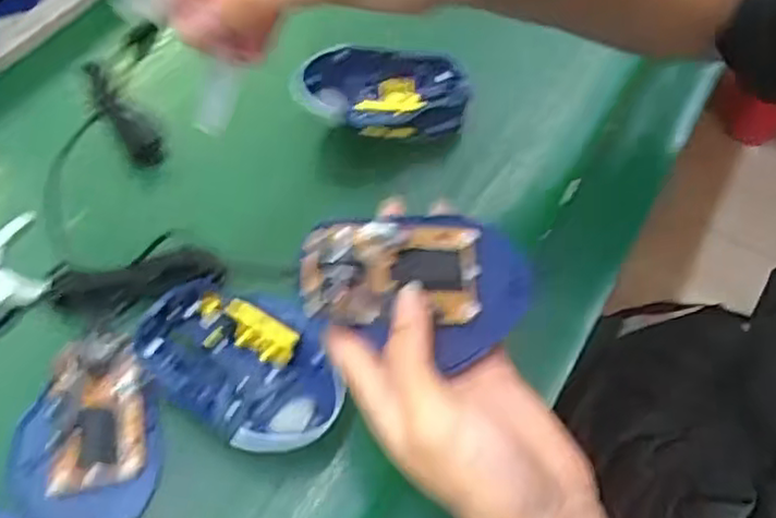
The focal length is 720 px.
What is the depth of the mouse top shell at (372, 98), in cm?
50.9
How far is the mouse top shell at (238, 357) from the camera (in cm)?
38.9
